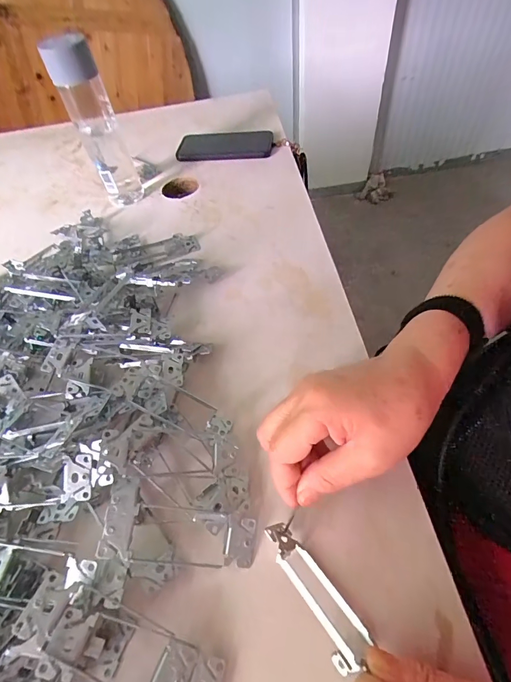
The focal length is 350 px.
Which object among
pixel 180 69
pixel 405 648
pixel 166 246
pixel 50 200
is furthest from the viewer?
pixel 180 69

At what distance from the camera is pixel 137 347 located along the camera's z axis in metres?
0.355

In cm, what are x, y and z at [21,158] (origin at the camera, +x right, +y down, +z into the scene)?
(-43.2, -33.6, 65.3)

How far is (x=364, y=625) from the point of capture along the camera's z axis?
22.7cm

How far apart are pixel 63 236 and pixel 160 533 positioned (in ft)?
1.373

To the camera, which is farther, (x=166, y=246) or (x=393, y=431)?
(x=166, y=246)

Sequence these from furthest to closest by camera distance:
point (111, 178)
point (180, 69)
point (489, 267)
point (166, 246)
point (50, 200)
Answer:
point (180, 69)
point (50, 200)
point (111, 178)
point (166, 246)
point (489, 267)

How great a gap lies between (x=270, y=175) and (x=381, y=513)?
0.478 meters

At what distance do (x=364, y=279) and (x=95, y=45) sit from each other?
1.238 m

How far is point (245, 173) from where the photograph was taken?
55.6 centimetres

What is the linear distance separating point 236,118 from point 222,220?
28.4cm

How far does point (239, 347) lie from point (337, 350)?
102 mm

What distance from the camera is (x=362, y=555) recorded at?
256 millimetres

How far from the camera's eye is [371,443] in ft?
0.743

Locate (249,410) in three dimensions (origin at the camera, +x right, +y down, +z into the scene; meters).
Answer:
(-0.006, 0.065, 0.332)

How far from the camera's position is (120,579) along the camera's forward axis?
0.237 metres

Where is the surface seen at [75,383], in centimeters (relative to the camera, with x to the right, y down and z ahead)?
(-16.5, 3.9, 32.4)

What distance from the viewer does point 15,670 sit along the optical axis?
0.211 metres

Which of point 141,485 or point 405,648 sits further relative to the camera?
point 141,485

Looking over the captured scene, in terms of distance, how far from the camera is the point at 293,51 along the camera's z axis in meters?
1.063

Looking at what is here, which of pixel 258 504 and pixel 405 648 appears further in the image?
pixel 258 504

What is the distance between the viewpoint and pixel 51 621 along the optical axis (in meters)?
0.212

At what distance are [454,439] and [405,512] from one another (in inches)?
3.23
